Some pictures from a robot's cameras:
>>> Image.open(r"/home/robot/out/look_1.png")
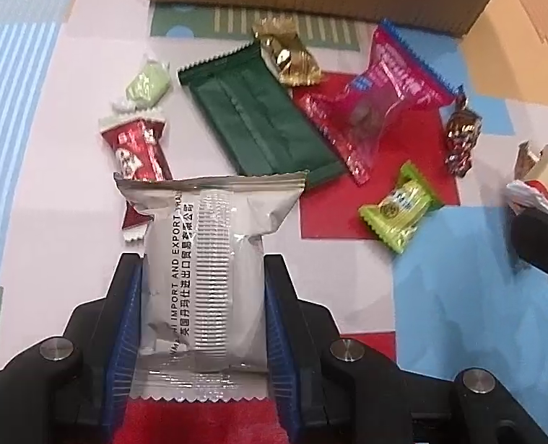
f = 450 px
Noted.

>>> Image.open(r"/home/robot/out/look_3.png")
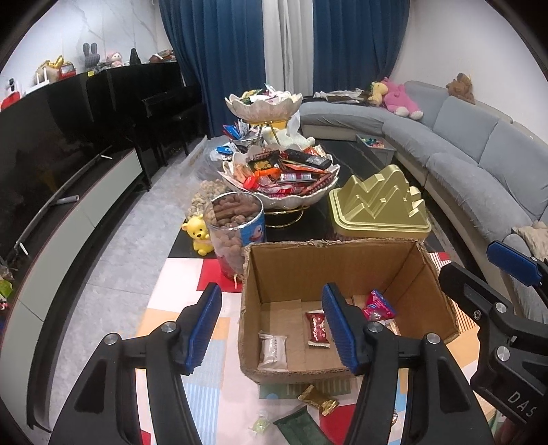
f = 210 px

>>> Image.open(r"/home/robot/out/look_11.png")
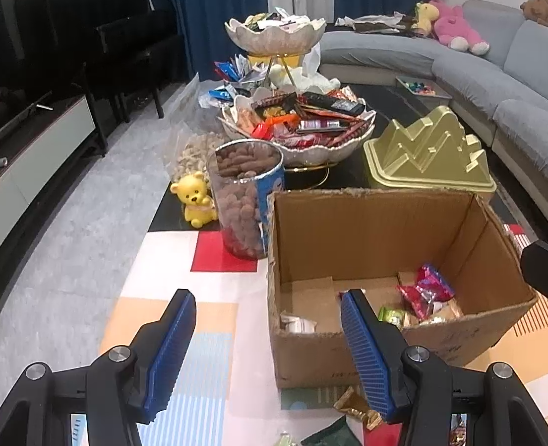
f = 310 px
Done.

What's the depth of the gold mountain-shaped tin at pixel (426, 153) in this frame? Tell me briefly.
That's 37.6 centimetres.

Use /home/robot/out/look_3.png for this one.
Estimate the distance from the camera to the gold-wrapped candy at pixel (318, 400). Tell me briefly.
Close to 22.0 centimetres.

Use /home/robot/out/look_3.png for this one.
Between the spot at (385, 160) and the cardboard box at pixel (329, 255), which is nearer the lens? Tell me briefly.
It's the cardboard box at pixel (329, 255).

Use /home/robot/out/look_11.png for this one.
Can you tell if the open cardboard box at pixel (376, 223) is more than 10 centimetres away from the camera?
Yes.

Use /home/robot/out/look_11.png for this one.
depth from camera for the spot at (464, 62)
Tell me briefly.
Approximately 135.7 centimetres.

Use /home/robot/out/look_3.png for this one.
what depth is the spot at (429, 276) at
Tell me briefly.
I'd say 21.3 centimetres.

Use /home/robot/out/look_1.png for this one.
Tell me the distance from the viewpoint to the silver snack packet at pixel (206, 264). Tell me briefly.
10.3 centimetres.

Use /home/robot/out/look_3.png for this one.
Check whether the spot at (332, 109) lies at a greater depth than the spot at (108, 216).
Yes.

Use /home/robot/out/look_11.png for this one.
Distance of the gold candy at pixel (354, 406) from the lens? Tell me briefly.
The gold candy at pixel (354, 406) sits about 26.9 centimetres away.

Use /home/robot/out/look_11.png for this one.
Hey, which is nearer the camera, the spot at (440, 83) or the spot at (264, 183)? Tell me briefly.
Going with the spot at (264, 183).

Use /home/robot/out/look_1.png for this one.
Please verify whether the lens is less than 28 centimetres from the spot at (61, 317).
Yes.

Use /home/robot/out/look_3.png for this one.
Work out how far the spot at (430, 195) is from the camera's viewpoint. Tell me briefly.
Around 111.1 centimetres.

